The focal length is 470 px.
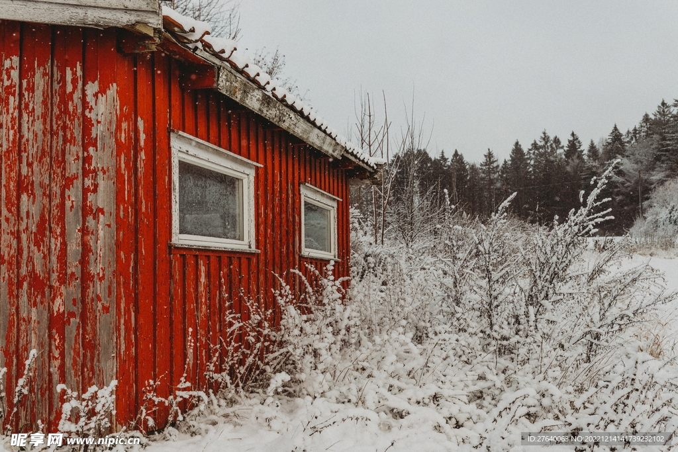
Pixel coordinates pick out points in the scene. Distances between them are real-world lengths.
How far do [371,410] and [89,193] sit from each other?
8.33ft

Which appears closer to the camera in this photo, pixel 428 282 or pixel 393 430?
pixel 393 430

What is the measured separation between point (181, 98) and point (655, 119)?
52089mm

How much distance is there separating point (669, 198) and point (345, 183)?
26.8m

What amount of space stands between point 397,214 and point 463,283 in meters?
14.4

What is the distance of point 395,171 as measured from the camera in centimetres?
1473

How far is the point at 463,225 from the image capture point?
19.1m

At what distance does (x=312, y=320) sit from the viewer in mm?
5465

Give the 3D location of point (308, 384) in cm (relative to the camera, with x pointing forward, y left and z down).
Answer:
(405, 26, 136)

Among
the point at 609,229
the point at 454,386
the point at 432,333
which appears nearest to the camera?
the point at 454,386

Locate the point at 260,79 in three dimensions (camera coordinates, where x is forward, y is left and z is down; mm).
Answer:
(4391, 730, -1361)

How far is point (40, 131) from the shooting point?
3.33 m

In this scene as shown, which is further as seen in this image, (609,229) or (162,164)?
(609,229)

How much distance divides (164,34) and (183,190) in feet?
4.23

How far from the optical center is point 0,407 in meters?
3.18

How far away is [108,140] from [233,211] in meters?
1.56

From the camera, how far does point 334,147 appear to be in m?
6.49

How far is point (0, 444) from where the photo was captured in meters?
2.93

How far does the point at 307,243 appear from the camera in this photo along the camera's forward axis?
6.41m

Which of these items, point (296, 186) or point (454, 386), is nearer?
point (454, 386)

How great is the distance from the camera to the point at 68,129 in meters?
3.31

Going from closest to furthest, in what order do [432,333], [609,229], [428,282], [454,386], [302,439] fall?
1. [302,439]
2. [454,386]
3. [432,333]
4. [428,282]
5. [609,229]

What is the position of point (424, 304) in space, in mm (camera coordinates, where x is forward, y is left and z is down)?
(5613, -1020, 929)
